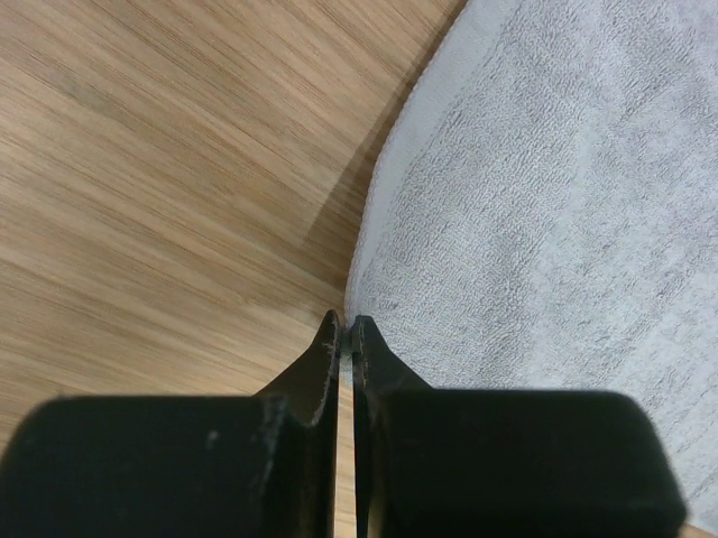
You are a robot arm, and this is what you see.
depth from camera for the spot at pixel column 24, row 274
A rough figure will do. 13 centimetres
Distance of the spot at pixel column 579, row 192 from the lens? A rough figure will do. 17 centimetres
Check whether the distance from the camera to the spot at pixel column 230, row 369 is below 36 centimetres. Yes
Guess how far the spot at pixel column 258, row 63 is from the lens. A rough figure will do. 12 centimetres
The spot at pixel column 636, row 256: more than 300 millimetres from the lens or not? No
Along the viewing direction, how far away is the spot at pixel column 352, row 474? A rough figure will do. 20 centimetres
